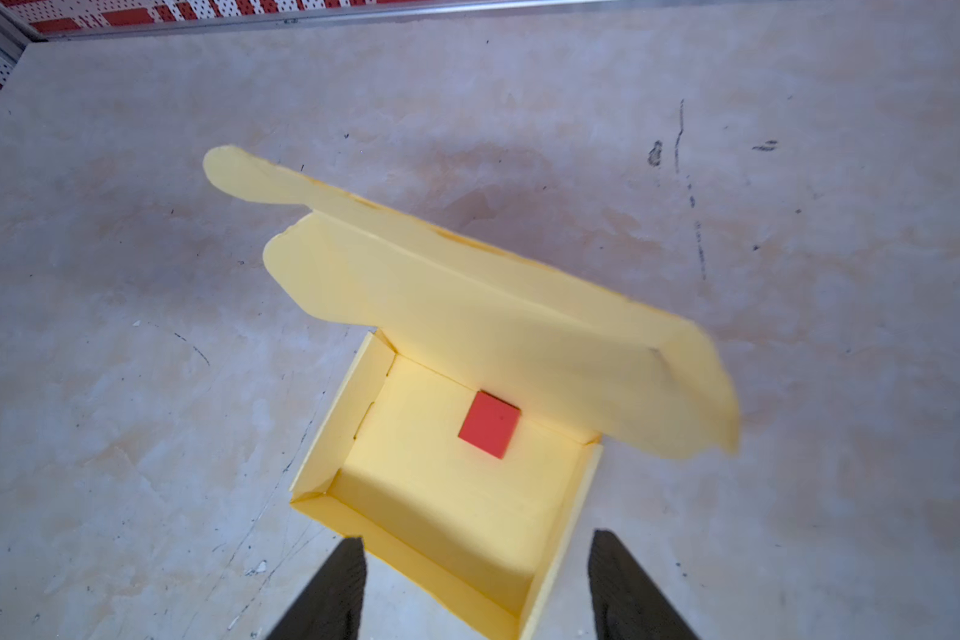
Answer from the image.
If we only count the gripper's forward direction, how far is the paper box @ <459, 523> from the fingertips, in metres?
approx. 0.115 metres
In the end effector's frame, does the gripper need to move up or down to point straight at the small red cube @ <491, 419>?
down
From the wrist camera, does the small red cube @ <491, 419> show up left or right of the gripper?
right
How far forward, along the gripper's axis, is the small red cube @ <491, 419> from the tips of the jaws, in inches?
approx. 5.6 inches
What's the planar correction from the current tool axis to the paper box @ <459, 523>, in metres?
left by 0.006 metres, down by 0.129 metres
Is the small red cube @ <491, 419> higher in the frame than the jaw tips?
yes
